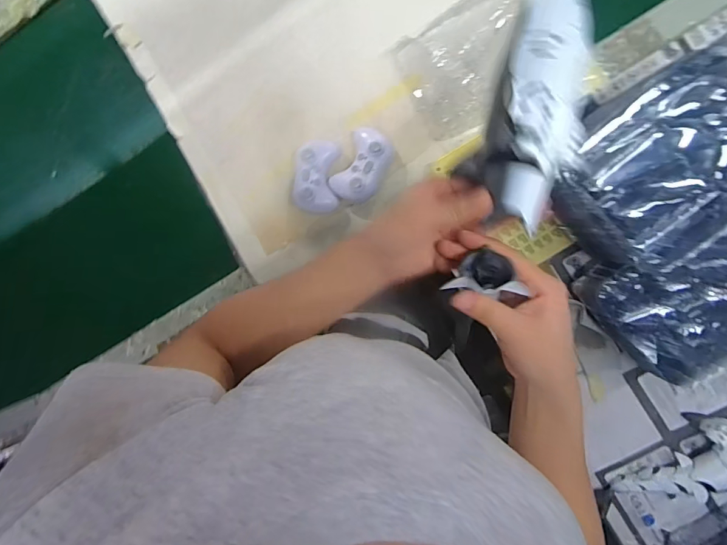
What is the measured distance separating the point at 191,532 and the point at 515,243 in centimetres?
57.3

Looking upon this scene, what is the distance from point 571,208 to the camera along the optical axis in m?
0.494

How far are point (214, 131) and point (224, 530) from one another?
62.0 cm

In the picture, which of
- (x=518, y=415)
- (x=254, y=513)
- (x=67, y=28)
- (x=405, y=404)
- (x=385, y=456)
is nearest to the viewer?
(x=254, y=513)

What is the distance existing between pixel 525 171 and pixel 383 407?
0.187m

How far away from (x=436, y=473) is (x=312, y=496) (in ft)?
0.247

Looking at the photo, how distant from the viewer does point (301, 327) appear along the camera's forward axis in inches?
15.52

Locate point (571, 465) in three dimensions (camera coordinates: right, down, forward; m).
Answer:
(0.175, 0.163, 0.378)

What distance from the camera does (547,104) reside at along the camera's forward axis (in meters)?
0.279

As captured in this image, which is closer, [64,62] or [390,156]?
[390,156]

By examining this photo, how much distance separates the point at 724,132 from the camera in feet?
1.483

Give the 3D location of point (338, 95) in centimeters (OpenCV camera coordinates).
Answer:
(-4.1, -28.4, 64.9)

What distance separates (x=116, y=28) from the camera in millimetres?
656

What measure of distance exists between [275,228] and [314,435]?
0.494 m

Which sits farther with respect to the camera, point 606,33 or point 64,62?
point 64,62

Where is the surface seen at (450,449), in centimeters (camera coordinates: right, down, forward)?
(5.0, 10.4, 25.8)

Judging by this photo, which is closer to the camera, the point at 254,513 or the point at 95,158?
the point at 254,513

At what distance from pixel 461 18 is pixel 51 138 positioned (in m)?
0.718

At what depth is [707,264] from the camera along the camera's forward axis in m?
0.572

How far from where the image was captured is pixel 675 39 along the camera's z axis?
1.945 feet

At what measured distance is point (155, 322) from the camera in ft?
2.354

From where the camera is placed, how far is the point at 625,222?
473 millimetres

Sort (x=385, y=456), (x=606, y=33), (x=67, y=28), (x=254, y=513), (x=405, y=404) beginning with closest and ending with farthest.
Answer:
(x=254, y=513)
(x=385, y=456)
(x=405, y=404)
(x=606, y=33)
(x=67, y=28)
